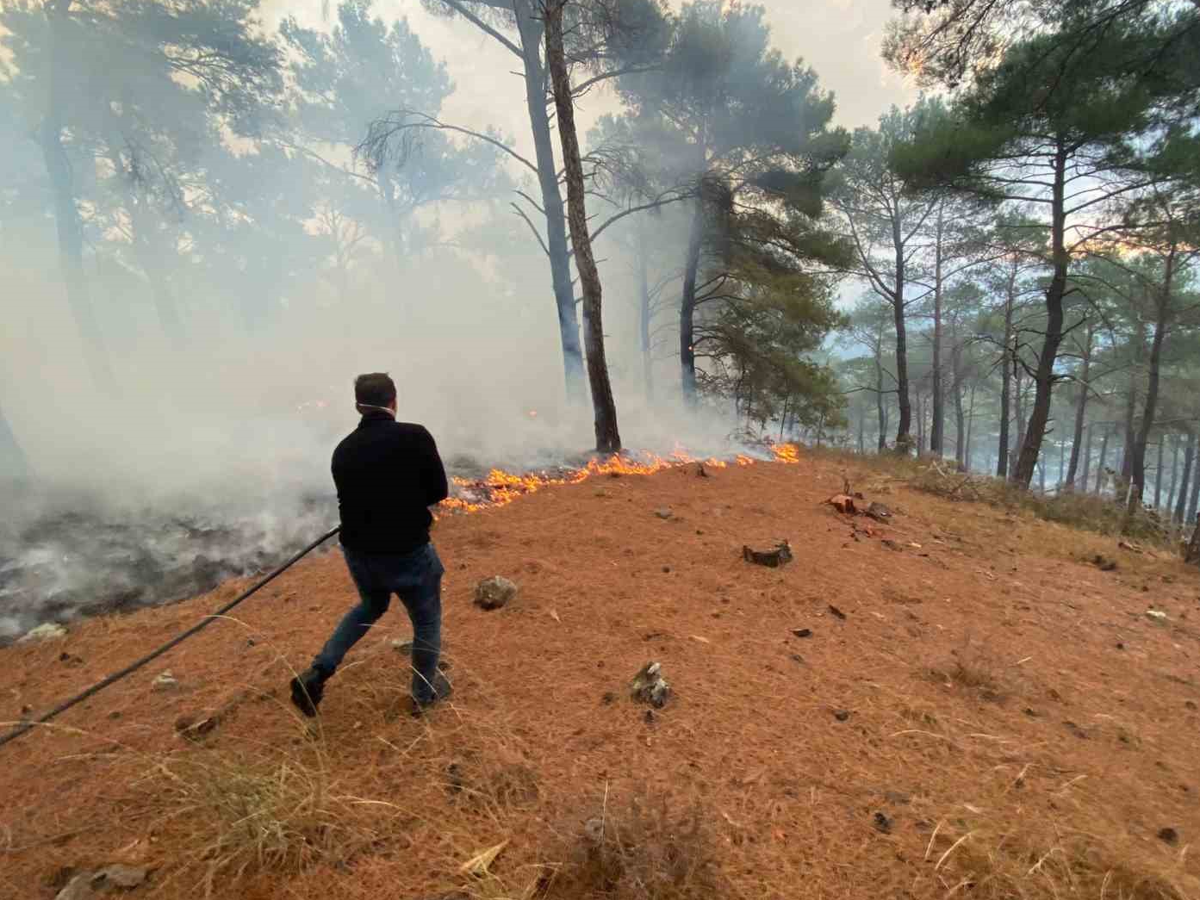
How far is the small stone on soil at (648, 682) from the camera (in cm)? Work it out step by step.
Edge pixels: (653, 661), (654, 709)
Physical size ≈ 26.4 cm
Size in pixels = sqrt((654 - 653)^2 + (709 - 661)^2) = 48 px
Focal length ≈ 520 px
Distance = focal length * physical size / size in pixels = 520 * 26.4 / 48 = 286.0 cm
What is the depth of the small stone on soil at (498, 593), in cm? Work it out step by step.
Edge pixels: (473, 593), (516, 593)
Physical size ≈ 32.9 cm
Size in pixels = 516 - 473 = 43 px
Distance = focal length * physical size / size in pixels = 520 * 32.9 / 43 = 397.9 cm
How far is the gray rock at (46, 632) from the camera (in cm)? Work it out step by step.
Edge pixels: (20, 638), (67, 629)
Physical size ≈ 36.3 cm
Size in pixels = sqrt((67 - 20)^2 + (638 - 629)^2) = 48 px
Distance = focal length * physical size / size in pixels = 520 * 36.3 / 48 = 393.2 cm
